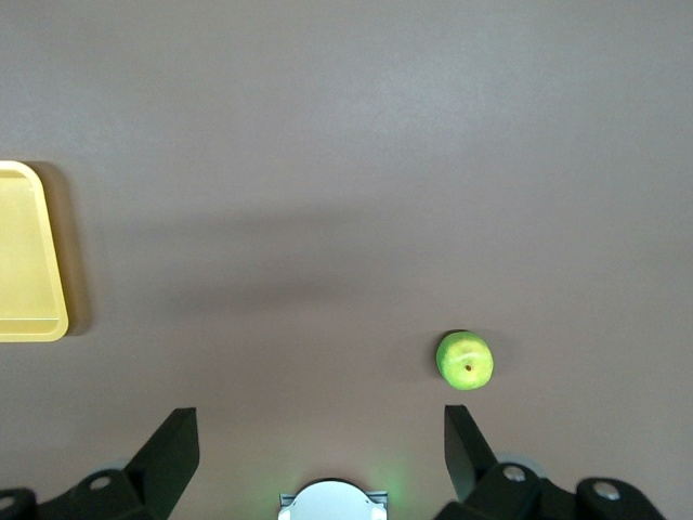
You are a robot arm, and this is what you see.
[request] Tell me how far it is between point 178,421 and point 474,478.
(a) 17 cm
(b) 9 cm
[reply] (b) 9 cm
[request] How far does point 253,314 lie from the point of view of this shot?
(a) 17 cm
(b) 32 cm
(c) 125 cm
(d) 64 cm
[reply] (d) 64 cm
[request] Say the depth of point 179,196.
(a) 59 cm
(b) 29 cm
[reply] (a) 59 cm
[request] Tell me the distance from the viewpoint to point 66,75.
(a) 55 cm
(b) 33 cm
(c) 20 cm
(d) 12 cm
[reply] (a) 55 cm
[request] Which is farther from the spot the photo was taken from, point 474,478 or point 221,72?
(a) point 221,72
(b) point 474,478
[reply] (a) point 221,72
